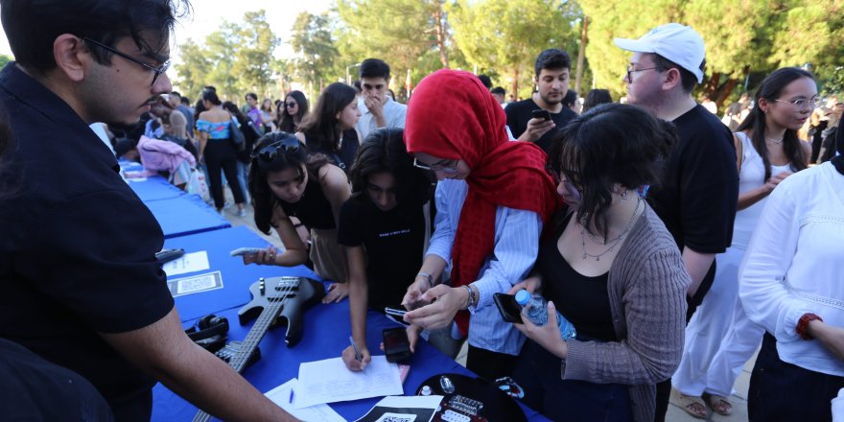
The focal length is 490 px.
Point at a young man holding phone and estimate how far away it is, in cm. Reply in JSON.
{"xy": [543, 102], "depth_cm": 236.2}
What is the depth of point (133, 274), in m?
0.681
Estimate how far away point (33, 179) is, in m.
0.636
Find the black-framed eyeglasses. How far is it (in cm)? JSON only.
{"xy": [132, 59], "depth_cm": 77.8}
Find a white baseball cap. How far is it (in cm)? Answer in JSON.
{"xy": [670, 46], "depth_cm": 135.2}
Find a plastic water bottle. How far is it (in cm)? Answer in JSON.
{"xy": [541, 313], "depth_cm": 99.9}
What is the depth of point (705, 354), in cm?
173.8
